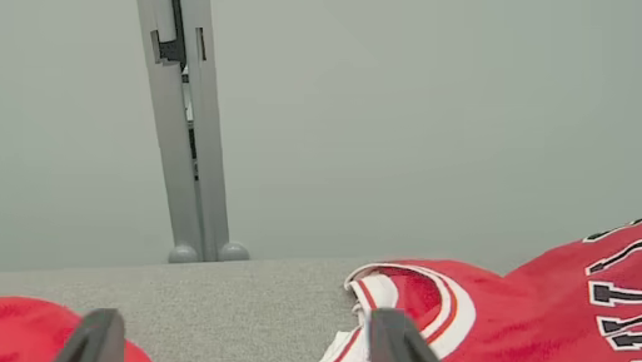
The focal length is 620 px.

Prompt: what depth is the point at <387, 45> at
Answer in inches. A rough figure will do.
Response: About 27 inches.

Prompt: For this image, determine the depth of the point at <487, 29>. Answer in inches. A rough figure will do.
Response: About 27 inches.

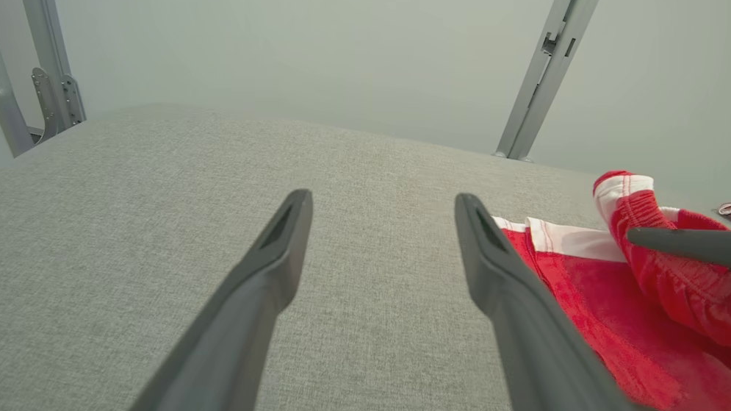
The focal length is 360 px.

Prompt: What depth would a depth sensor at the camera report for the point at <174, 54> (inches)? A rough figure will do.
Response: About 27 inches.

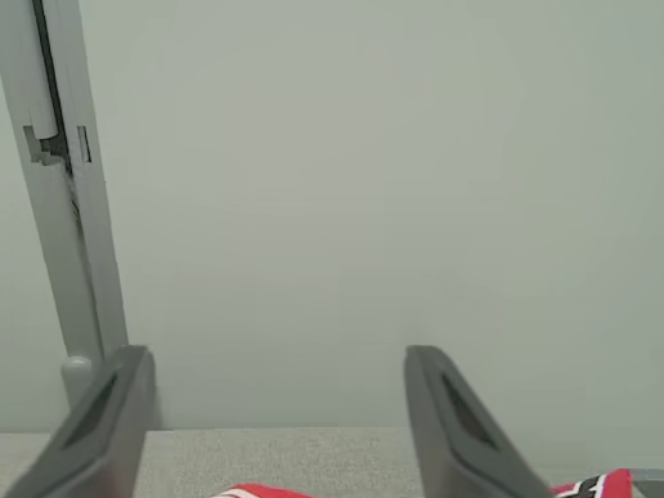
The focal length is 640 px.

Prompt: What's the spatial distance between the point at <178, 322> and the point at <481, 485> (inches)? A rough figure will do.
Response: About 24 inches.

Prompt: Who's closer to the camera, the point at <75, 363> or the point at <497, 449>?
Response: The point at <497, 449>.

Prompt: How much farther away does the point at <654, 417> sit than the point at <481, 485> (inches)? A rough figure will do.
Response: About 26 inches.

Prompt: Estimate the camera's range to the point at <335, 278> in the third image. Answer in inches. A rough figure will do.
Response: About 25 inches.

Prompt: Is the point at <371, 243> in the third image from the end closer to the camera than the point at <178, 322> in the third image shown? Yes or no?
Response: No.

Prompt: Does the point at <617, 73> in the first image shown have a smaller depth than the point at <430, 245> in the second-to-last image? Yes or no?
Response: No.

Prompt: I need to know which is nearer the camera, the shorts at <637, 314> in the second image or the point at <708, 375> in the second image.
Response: The point at <708, 375> in the second image.

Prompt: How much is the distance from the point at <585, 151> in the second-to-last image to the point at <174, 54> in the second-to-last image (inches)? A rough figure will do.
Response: About 34 inches.

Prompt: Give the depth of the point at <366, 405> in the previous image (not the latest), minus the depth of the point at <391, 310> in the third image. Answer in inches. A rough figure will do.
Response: -19 inches.

